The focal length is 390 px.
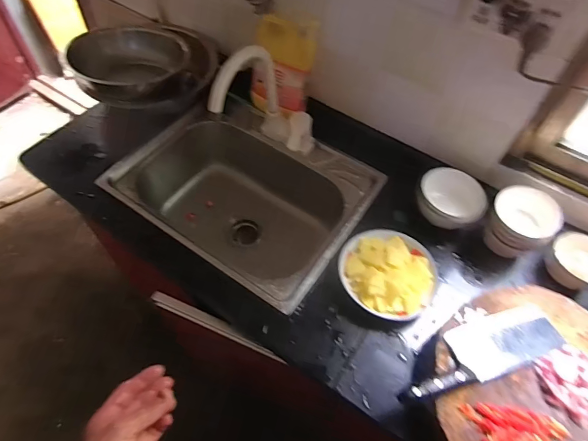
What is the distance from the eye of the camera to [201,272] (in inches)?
38.76

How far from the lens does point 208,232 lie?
1.018 meters

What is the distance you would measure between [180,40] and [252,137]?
28.9 centimetres

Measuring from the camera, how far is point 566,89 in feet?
2.179

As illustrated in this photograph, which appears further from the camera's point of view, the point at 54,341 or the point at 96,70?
the point at 54,341

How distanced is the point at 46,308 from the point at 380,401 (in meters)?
1.195

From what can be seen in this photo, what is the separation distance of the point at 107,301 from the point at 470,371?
49.16 inches

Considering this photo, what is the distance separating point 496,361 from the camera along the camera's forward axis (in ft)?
2.043

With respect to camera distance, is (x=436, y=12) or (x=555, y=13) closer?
(x=555, y=13)

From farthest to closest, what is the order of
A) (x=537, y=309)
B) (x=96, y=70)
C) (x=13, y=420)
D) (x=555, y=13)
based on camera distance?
(x=13, y=420) > (x=96, y=70) > (x=537, y=309) > (x=555, y=13)

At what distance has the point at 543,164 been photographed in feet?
2.708

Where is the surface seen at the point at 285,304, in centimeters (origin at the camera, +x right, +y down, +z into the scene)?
(-1.6, 15.6, 73.5)

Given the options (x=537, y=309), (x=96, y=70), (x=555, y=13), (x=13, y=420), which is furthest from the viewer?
(x=13, y=420)

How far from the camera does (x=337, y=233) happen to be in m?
0.834

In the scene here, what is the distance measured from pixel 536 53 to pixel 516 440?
1.888 ft

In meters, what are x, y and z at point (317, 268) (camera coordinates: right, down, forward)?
(0.046, 0.094, 0.766)

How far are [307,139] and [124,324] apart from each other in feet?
3.325

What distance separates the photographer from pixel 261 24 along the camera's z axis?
876 mm

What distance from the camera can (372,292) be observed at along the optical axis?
2.395ft

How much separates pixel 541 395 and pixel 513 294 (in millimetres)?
168

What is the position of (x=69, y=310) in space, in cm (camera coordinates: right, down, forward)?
(-78.2, 31.3, 136.9)

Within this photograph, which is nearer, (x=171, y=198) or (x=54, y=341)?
(x=171, y=198)

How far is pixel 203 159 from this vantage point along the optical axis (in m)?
1.023
